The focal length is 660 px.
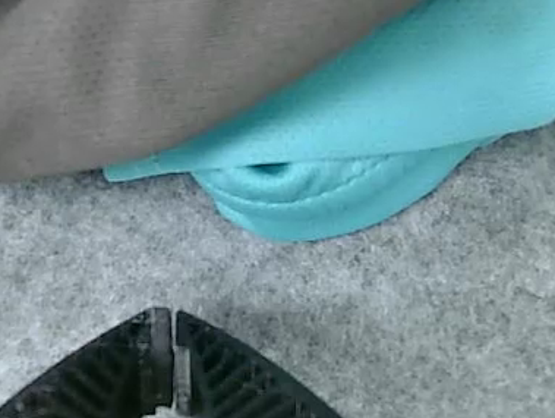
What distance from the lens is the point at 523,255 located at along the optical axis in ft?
0.503

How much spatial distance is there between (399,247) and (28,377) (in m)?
0.083

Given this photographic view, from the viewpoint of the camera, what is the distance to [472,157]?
156 mm

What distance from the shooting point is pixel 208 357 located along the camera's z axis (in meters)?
0.114

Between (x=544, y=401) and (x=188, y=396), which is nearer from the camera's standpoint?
(x=188, y=396)

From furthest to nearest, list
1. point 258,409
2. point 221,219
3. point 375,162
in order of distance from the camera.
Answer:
point 221,219, point 375,162, point 258,409

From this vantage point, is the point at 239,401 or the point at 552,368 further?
the point at 552,368

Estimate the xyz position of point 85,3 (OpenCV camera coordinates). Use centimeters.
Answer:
(-2.7, -2.9, 9.1)

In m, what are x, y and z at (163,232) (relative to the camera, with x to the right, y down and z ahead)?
(-0.025, 0.005, 0.142)

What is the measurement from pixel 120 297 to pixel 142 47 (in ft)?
0.205

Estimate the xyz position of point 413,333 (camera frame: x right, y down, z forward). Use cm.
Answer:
(2.9, 2.6, 14.6)

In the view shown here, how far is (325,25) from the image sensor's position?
9.1cm

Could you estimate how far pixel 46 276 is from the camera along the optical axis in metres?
0.136

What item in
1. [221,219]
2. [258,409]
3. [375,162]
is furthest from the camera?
[221,219]

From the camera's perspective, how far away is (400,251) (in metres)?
0.149

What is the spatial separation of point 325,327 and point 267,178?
0.043 metres

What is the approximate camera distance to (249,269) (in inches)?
5.65

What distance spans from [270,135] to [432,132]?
0.095 ft

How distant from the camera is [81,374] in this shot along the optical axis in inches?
4.03

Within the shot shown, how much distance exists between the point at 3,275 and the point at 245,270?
0.051 metres

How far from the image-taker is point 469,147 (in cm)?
13.7
